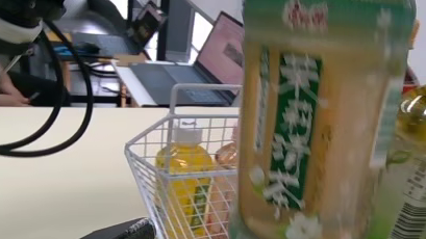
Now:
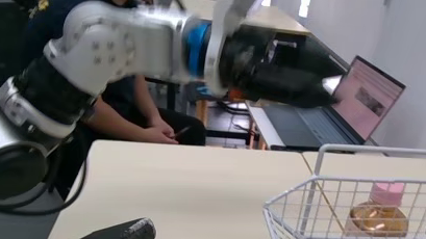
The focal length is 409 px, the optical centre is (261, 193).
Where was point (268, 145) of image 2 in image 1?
[139, 106]
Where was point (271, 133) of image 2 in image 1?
[141, 93]
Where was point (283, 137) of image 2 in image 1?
[154, 96]
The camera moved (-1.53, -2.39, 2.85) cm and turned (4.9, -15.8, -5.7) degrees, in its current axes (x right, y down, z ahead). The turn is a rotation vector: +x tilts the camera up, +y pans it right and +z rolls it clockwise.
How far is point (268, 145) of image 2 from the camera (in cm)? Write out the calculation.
Same point in image 1: (139, 106)
Lens distortion: small
With the camera's turn undone = (139, 106) rotated by (-4.9, 15.8, 5.7) degrees = (263, 139)
Disparity in y = 139 - 145 = -6 px, too small to triangulate
Depth ≈ 106.0 cm
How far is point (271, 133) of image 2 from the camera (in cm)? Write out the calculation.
Same point in image 1: (141, 93)
Lens distortion: small
With the camera's turn undone = (141, 93) rotated by (-4.9, 15.8, 5.7) degrees = (266, 127)
Disparity in y = 127 - 133 = -6 px, too small to triangulate
Depth ≈ 113.2 cm
